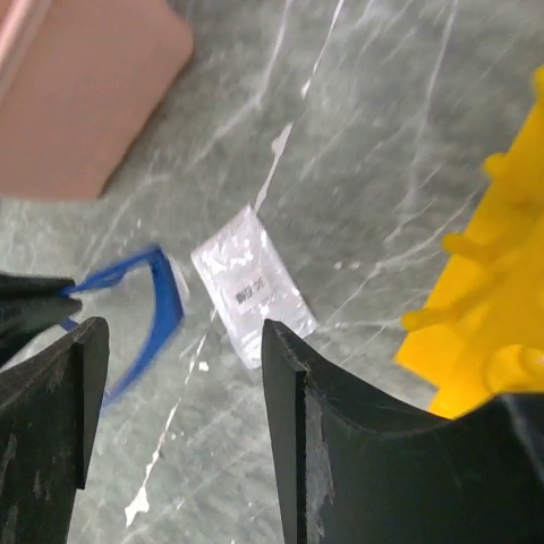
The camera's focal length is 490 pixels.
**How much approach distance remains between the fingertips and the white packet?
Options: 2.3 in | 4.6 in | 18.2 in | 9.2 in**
4.6 in

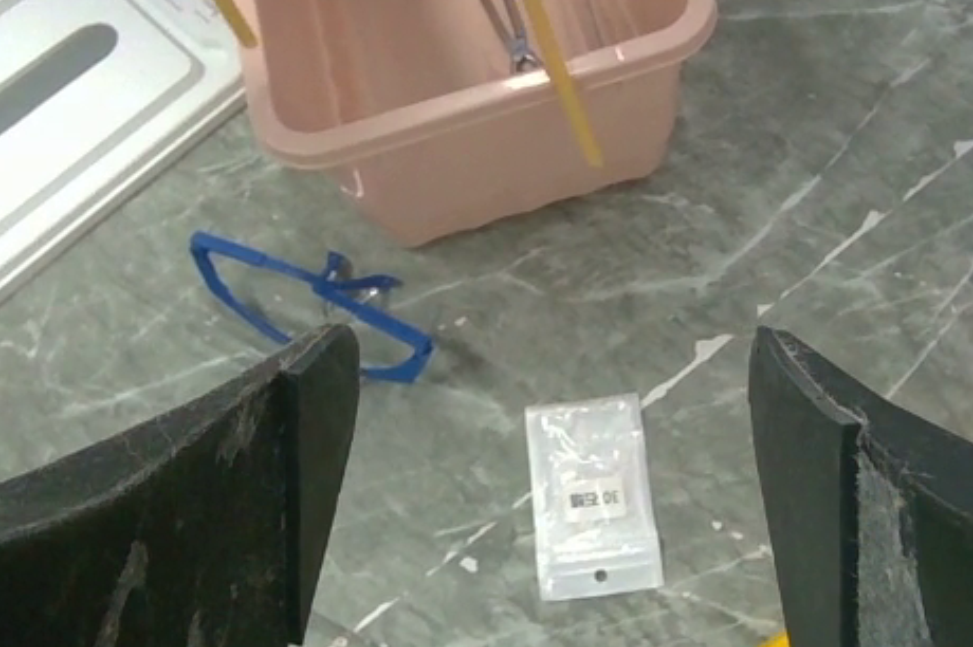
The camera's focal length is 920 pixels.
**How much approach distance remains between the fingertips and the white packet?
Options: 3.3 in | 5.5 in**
3.3 in

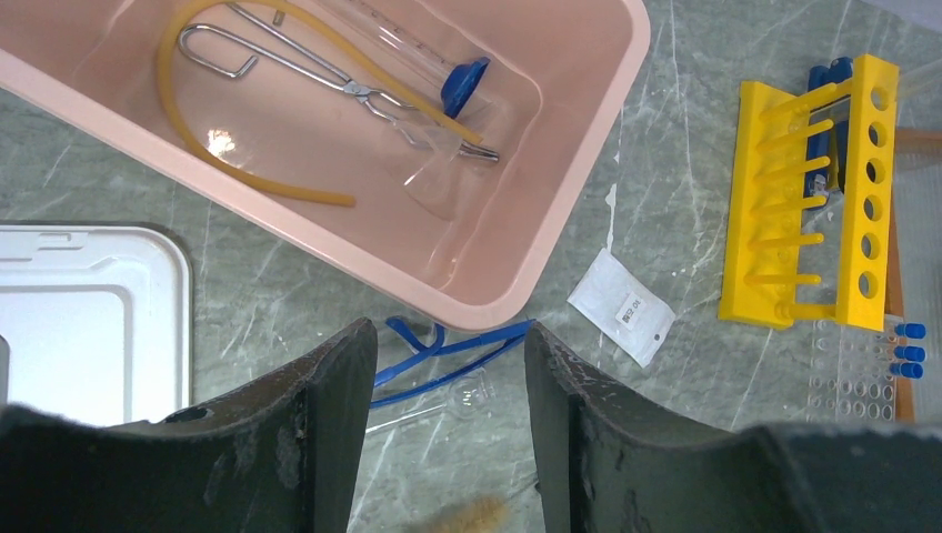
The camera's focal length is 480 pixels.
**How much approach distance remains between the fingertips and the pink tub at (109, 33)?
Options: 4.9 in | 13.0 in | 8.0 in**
8.0 in

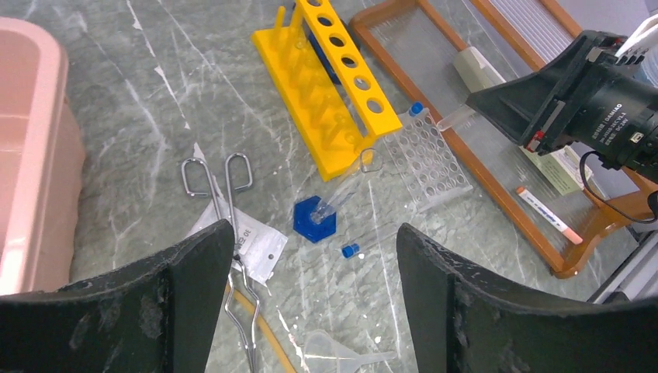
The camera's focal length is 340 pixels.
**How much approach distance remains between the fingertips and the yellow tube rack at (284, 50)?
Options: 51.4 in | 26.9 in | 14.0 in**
14.0 in

